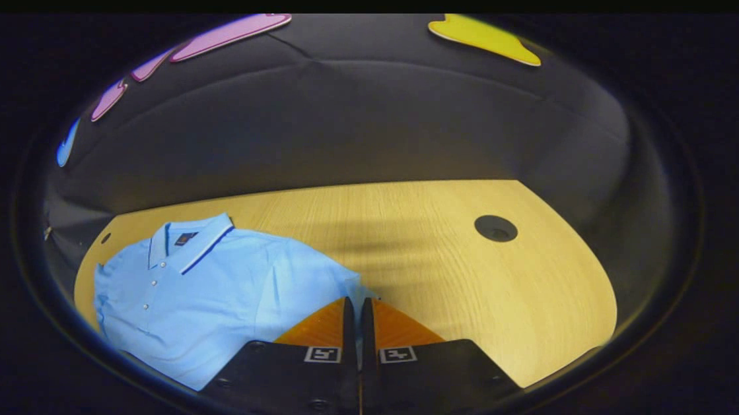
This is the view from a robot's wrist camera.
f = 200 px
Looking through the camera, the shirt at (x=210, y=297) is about 12.4 centimetres away.
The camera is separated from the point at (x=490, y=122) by 21.9 centimetres.
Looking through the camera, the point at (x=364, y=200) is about 26.6 centimetres away.
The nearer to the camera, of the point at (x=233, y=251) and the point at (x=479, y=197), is the point at (x=233, y=251).
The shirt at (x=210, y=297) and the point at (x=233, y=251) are 7.0 centimetres apart.
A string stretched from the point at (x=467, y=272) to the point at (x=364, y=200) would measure 16.4 centimetres.
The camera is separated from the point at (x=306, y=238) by 20.9 centimetres.
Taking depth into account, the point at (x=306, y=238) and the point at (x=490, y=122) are 30.9 centimetres apart.
